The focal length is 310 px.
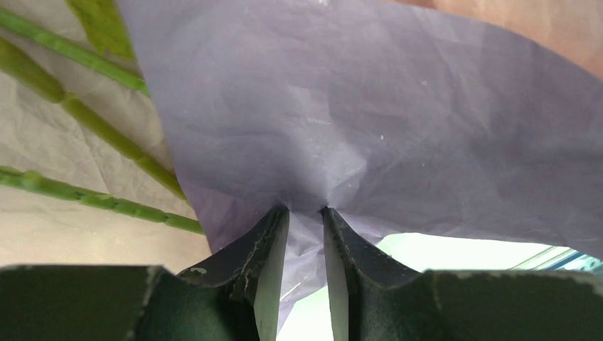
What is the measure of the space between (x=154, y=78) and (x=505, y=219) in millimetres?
210

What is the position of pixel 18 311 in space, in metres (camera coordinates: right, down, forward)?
(-0.029, 0.014, 0.031)

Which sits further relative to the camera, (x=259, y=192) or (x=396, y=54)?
(x=259, y=192)

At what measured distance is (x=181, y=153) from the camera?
12.9cm

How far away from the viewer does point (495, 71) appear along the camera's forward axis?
5.30 inches

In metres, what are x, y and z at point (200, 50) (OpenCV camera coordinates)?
(-0.037, -0.043, 0.108)

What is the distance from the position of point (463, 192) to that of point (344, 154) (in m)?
0.081

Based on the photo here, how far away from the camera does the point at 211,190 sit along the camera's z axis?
0.138 meters

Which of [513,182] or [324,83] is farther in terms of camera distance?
[513,182]

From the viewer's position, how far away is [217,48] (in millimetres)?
107

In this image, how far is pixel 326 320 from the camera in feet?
0.808

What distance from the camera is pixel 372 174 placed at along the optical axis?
0.145 m

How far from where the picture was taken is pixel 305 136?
124mm

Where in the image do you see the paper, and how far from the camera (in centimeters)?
(398,121), 13.2 centimeters

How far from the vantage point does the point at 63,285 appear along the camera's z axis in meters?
0.033

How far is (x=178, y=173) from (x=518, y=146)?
0.564 ft

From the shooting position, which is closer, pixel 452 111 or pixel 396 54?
pixel 396 54

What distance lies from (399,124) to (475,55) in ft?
0.134

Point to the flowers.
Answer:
(107, 138)
